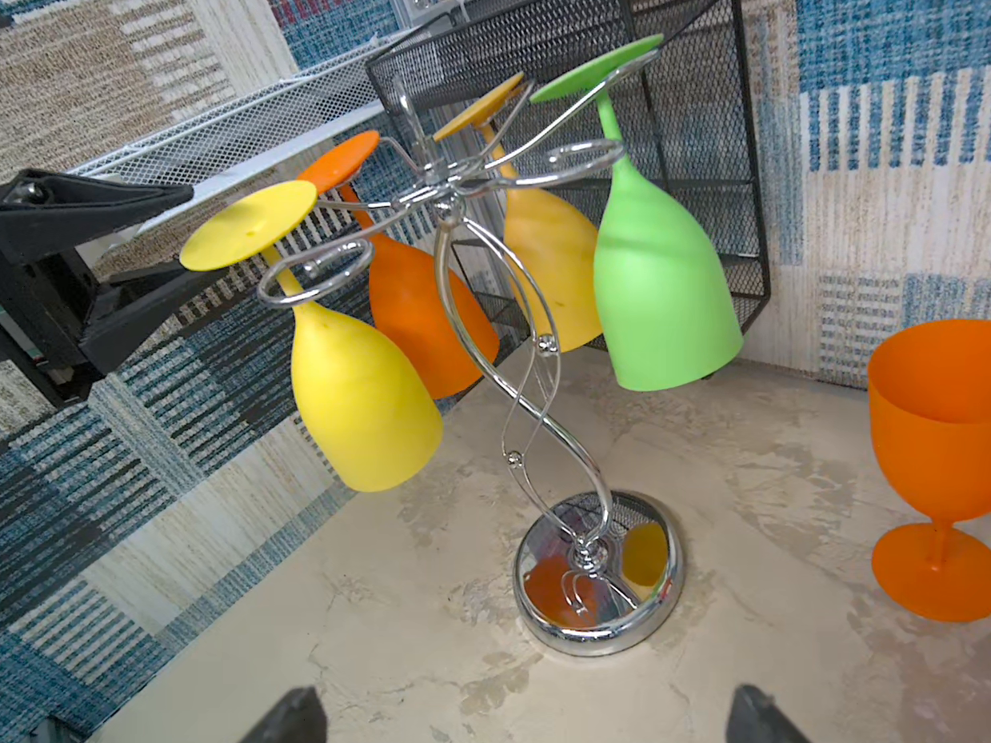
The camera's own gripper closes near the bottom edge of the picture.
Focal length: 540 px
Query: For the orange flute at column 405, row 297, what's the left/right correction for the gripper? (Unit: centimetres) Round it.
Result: Left 9 cm.
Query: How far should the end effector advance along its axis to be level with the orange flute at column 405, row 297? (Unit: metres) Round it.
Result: Approximately 0.31 m.
